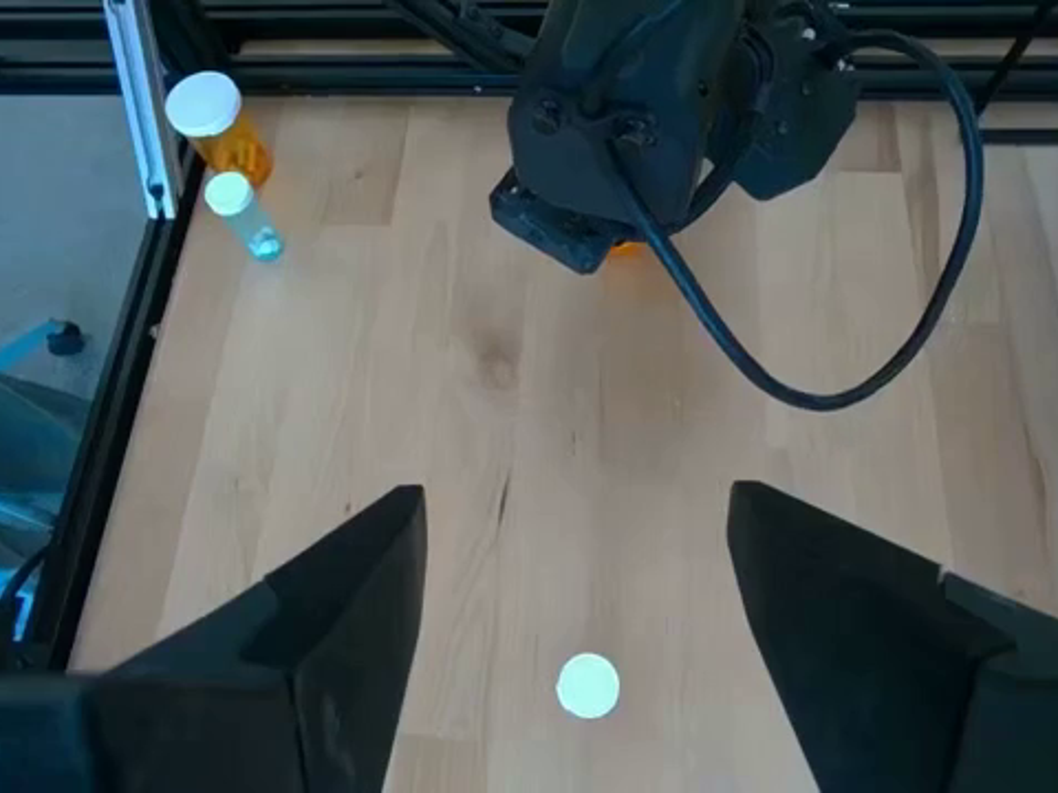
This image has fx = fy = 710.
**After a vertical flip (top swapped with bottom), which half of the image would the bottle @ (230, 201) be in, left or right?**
Left.

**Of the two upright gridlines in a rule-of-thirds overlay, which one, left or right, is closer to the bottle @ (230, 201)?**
Left.

